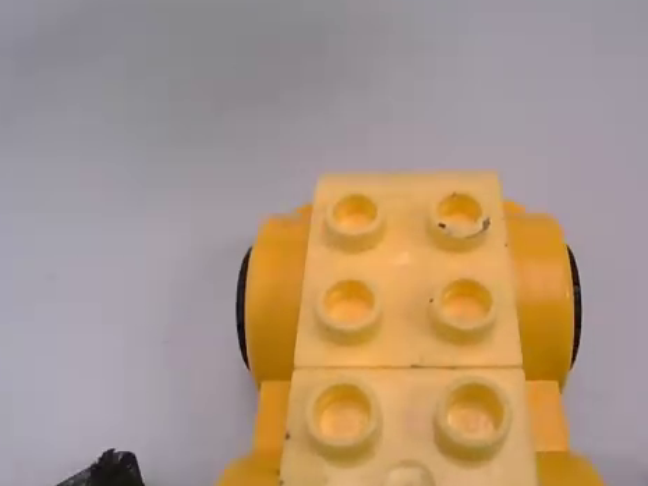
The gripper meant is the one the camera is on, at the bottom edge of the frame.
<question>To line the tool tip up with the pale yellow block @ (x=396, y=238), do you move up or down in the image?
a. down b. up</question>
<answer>b</answer>
